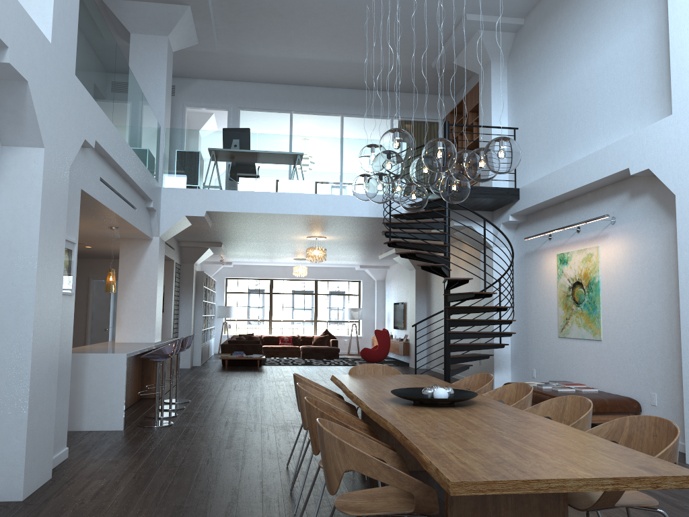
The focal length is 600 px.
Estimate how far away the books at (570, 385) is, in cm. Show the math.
Endpoints: (558, 384), (586, 386)
Real size ≈ 36.4 cm
Size in pixels = √((586 - 558)² + (386 - 384)²) = 28 px
Distance = focal length × real size / size in pixels = 600 × 36.4 / 28 = 780.0 cm
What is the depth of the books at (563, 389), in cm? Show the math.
Endpoints: (551, 388), (575, 390)
Real size ≈ 29.5 cm
Size in pixels = √((575 - 551)² + (390 - 388)²) = 24 px
Distance = focal length × real size / size in pixels = 600 × 29.5 / 24 = 737.5 cm
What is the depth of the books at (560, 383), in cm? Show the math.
Endpoints: (548, 382), (572, 383)
Real size ≈ 32.1 cm
Size in pixels = √((572 - 548)² + (383 - 382)²) = 24 px
Distance = focal length × real size / size in pixels = 600 × 32.1 / 24 = 802.5 cm
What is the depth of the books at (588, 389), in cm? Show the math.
Endpoints: (575, 389), (598, 389)
Real size ≈ 28.1 cm
Size in pixels = 598 - 575 = 23 px
Distance = focal length × real size / size in pixels = 600 × 28.1 / 23 = 733.0 cm
